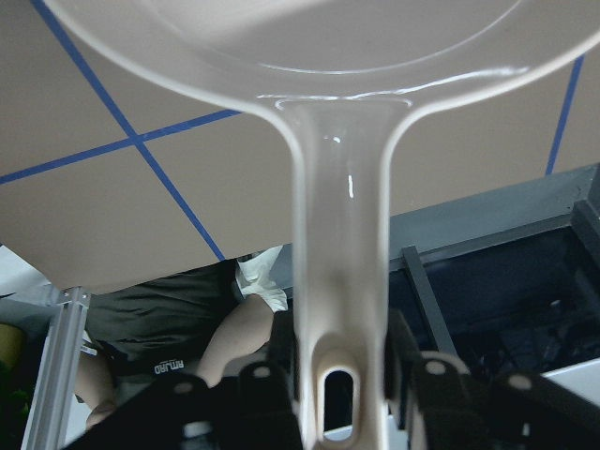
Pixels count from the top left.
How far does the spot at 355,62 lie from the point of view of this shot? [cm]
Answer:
18.2 cm.
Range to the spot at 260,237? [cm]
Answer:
61.7 cm.
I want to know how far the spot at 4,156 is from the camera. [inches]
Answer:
17.7 in.
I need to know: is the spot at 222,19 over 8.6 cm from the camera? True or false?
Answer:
True.
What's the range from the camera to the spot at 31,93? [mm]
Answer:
402 mm.
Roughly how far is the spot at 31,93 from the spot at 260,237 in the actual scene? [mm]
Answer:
318 mm.
